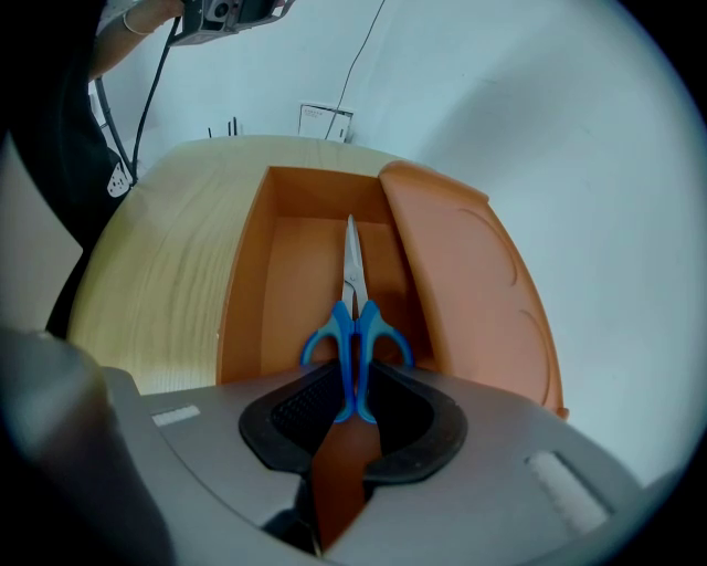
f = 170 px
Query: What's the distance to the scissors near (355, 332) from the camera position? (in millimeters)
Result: Approx. 102 mm
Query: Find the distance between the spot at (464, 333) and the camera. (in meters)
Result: Approx. 0.083 m
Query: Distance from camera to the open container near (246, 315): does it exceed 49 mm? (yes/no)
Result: Yes
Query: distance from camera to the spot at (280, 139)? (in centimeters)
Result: Approx. 23.7 cm
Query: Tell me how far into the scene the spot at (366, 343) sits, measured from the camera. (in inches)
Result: Approx. 3.9 in
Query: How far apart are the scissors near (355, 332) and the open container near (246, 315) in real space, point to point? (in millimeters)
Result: Approx. 66 mm
